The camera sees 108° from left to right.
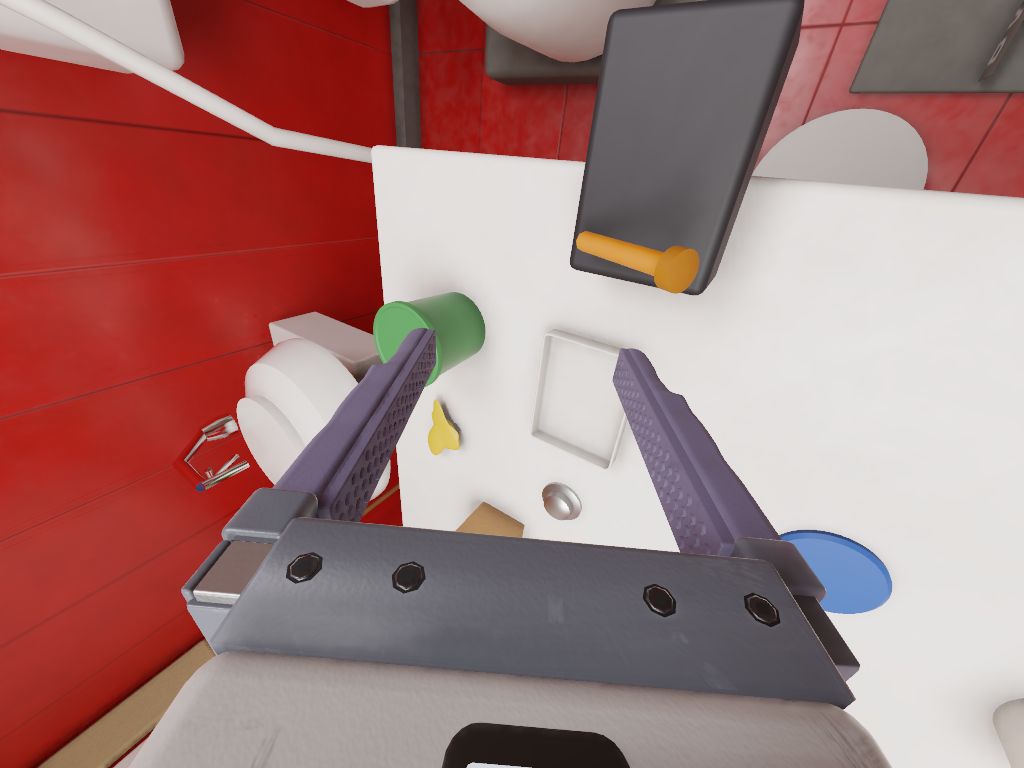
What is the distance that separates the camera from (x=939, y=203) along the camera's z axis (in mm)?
264

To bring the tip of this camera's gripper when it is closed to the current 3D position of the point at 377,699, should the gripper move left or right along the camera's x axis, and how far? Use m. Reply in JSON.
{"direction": "left", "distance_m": 0.021}

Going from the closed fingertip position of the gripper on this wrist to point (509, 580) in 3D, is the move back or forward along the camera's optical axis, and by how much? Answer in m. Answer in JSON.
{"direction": "back", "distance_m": 0.112}

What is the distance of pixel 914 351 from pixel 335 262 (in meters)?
1.531

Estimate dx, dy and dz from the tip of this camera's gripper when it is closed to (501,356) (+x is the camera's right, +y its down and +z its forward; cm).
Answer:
(-2.1, -2.7, 36.6)

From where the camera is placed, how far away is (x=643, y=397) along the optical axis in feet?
0.426

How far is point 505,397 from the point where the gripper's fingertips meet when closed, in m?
0.394

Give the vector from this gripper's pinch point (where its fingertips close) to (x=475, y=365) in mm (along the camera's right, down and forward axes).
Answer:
(-62, -15, 400)

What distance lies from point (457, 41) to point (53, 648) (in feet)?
7.282

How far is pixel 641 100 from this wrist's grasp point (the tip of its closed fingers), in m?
0.233

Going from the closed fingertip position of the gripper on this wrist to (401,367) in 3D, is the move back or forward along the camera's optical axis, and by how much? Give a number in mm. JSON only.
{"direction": "back", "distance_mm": 39}

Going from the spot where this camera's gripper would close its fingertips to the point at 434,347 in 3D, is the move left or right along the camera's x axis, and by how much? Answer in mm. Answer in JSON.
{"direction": "left", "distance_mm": 40}

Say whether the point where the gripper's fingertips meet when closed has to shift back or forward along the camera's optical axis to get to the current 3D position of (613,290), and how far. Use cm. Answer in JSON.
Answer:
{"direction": "forward", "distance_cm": 24.3}

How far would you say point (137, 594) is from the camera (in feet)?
3.930

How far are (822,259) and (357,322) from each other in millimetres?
1556

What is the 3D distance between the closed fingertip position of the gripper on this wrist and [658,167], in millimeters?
212

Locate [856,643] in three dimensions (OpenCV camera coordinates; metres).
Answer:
(0.384, 0.289, 0.415)

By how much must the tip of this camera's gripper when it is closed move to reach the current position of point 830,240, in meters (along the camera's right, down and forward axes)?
(0.251, -0.103, 0.133)

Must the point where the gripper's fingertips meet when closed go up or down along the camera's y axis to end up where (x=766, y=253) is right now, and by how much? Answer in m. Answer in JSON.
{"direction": "up", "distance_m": 0.102}

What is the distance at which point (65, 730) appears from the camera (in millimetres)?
1154
